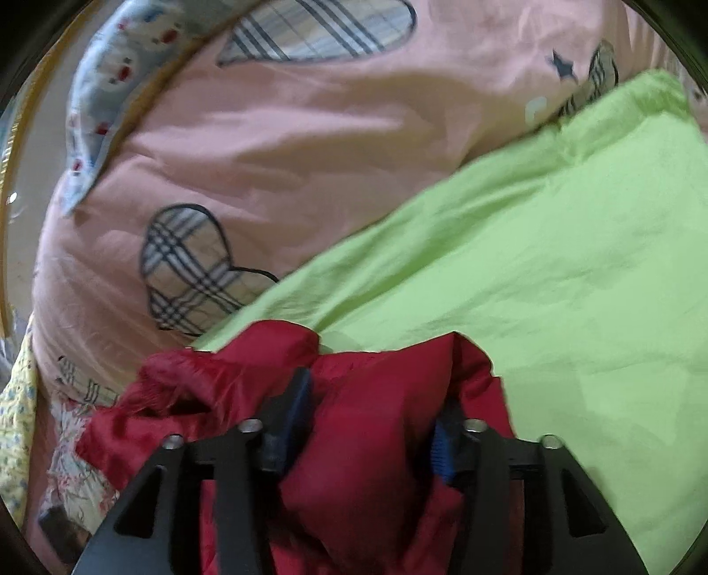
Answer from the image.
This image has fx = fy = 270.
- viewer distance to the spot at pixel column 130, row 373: 35 centimetres
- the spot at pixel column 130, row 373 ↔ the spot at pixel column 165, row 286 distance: 25 centimetres
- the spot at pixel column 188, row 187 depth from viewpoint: 22 centimetres
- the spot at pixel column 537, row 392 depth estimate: 13 centimetres
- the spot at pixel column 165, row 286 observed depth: 27 centimetres
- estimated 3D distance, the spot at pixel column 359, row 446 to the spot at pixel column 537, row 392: 12 centimetres
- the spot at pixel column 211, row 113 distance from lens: 20 centimetres
